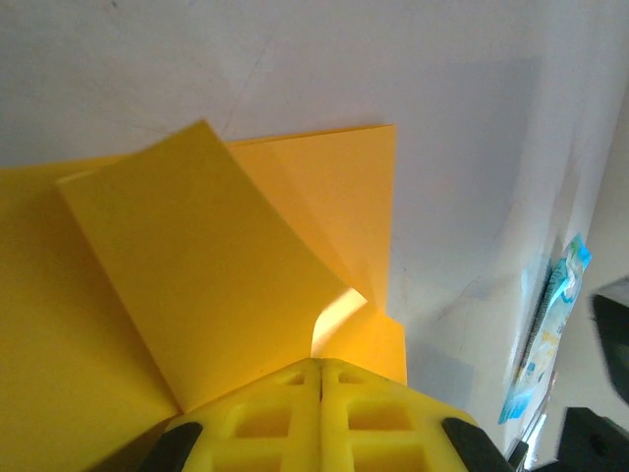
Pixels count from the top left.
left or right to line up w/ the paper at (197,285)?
Left.

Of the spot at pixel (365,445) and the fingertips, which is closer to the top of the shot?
The fingertips.

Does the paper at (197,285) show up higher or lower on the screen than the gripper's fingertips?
Higher.

